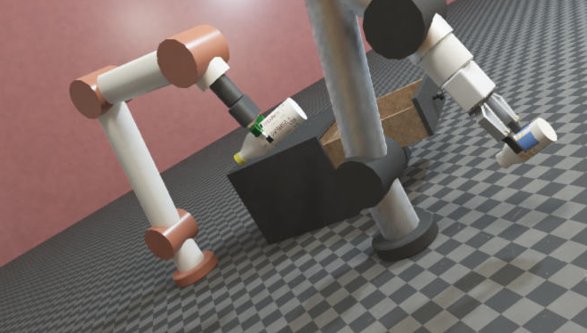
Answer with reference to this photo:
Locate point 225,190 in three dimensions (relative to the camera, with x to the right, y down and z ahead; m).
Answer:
(-0.330, 0.120, 2.531)

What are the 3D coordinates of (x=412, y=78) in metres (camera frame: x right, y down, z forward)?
(0.616, -0.455, 2.665)

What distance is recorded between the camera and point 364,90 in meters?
0.931

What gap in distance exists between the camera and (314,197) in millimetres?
1374

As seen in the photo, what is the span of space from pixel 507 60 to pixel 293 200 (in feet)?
3.752

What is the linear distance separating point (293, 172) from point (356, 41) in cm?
53.1

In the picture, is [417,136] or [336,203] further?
[336,203]

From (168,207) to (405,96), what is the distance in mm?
754

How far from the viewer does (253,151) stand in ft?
3.921

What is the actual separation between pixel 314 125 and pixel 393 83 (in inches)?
58.90

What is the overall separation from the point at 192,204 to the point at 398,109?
147.1cm

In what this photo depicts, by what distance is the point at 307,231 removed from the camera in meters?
1.429

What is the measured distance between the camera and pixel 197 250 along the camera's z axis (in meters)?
1.580

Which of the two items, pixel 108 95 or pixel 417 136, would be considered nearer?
pixel 417 136

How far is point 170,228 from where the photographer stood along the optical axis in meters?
1.520

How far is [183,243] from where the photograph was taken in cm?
154.7

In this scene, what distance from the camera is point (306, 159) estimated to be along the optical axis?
133.4 centimetres

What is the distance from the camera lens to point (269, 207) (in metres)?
1.440

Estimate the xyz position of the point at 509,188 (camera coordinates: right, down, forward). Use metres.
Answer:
(0.448, 0.045, 1.049)

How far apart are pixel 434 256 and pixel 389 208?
0.417 feet
